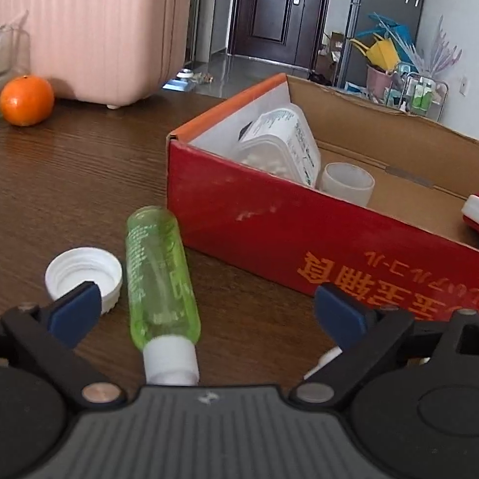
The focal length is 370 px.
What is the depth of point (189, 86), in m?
2.82
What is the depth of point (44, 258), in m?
0.21
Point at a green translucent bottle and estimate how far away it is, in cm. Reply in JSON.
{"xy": [163, 309], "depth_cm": 15.4}
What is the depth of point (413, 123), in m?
0.32
